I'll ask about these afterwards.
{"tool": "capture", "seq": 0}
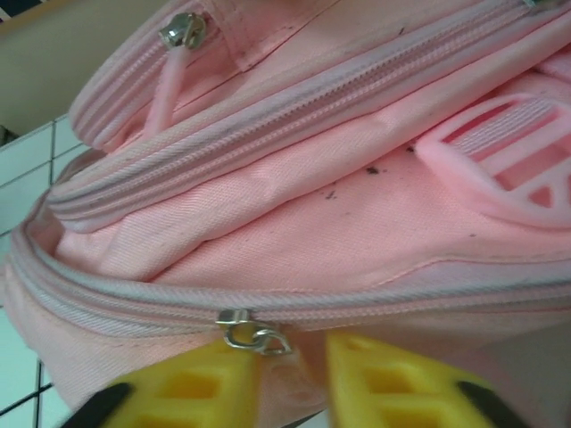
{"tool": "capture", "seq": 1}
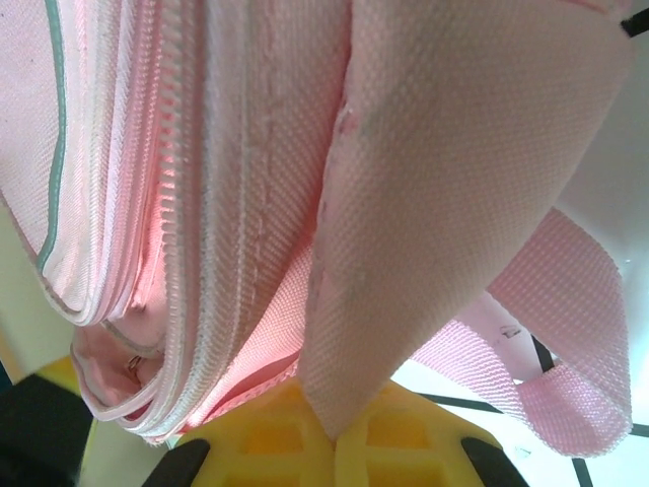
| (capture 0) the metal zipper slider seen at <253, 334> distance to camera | 8.3 centimeters |
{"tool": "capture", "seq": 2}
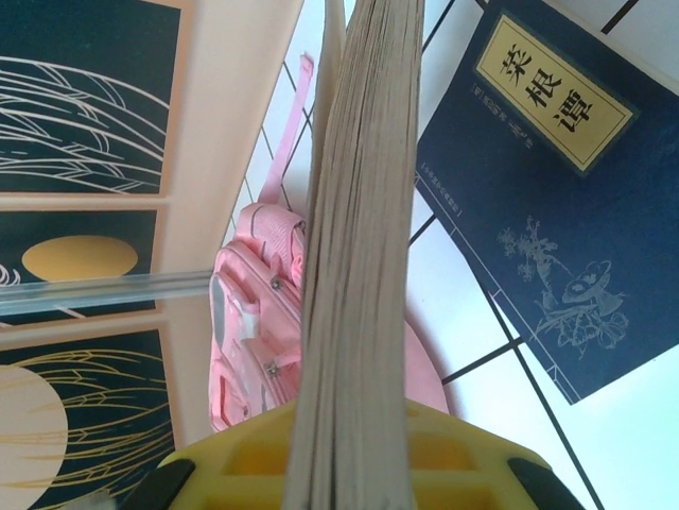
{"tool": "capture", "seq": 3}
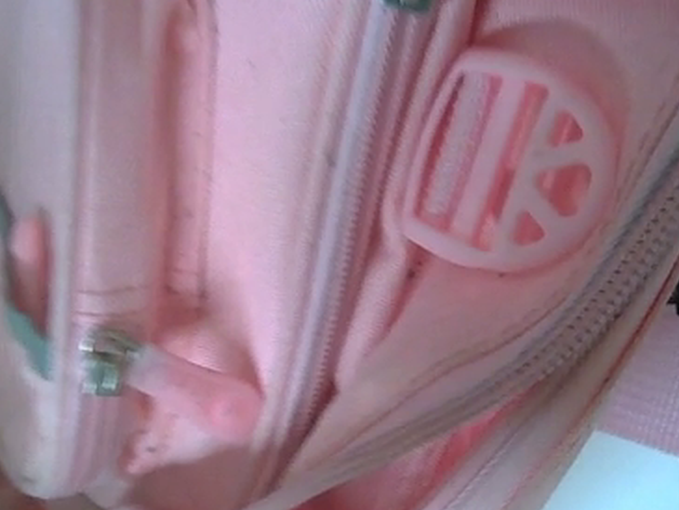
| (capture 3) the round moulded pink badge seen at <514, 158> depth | 12.3 centimeters |
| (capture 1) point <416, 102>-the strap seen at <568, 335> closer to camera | point <416, 102> |
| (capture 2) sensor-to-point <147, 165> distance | 61.3 centimeters |
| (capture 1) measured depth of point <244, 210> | 7.1 centimeters |
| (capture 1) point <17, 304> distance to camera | 49.1 centimeters |
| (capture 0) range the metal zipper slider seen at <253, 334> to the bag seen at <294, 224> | 3.0 centimeters |
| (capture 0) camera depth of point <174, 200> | 10.1 centimeters |
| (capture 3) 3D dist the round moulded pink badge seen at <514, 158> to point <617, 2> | 2.8 centimeters |
